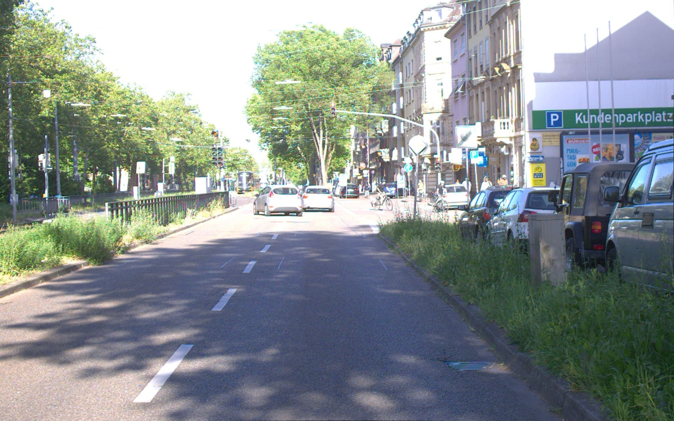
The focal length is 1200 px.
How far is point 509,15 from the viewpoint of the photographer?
7080 centimetres

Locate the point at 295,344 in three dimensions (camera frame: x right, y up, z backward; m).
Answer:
(-0.38, -1.34, -11.70)

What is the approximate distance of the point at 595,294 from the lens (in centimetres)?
1092

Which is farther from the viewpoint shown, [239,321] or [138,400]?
[239,321]

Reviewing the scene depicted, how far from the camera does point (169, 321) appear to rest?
44.4 feet

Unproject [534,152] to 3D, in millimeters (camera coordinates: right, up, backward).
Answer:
(10826, 2914, -65263)

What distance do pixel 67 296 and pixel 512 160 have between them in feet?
189

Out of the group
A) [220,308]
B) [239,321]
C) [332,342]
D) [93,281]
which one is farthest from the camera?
[93,281]

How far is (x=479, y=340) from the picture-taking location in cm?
1236

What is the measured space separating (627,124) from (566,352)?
57.4 meters

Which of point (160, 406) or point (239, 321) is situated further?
point (239, 321)

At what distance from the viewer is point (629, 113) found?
64.8 m

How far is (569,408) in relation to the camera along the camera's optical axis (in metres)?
8.12

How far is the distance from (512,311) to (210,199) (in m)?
37.7

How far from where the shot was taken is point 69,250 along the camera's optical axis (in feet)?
71.4

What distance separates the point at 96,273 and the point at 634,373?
14.1 meters

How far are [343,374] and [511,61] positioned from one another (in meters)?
62.0

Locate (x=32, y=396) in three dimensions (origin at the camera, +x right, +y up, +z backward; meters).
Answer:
(-2.18, -1.37, -8.67)

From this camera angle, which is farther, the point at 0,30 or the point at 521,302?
the point at 0,30

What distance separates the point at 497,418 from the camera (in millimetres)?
8134

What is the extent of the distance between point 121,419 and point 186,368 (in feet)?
7.30

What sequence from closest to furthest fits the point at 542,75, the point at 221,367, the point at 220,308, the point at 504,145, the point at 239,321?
1. the point at 221,367
2. the point at 239,321
3. the point at 220,308
4. the point at 542,75
5. the point at 504,145

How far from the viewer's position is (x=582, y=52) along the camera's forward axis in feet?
212
